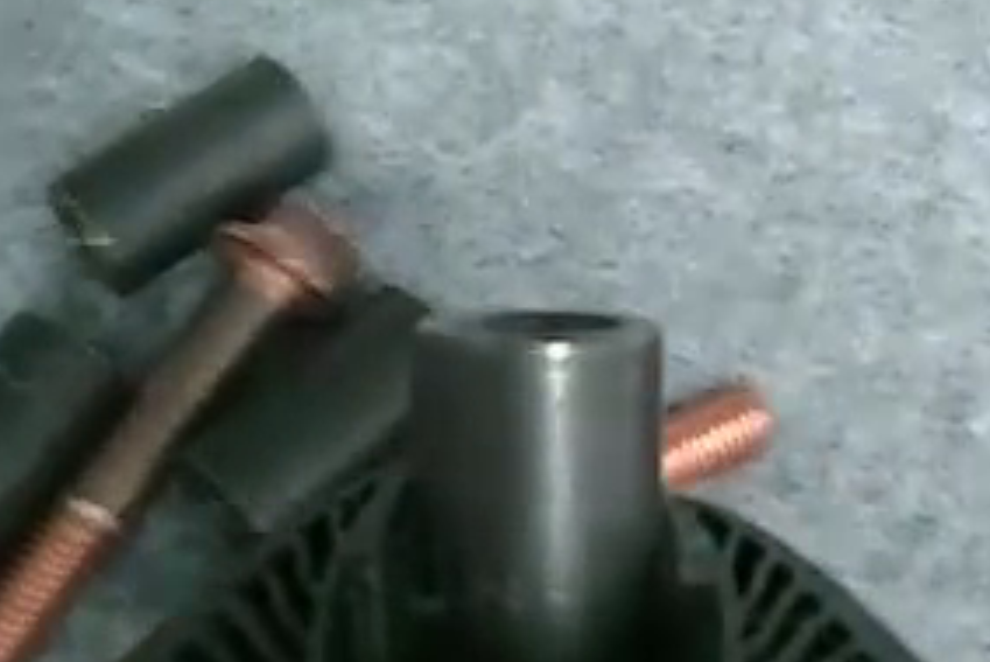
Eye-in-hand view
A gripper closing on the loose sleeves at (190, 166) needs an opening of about 17 mm.
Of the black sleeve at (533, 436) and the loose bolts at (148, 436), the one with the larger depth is the loose bolts.
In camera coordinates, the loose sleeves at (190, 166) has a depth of 198 mm.
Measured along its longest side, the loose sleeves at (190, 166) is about 34 mm.
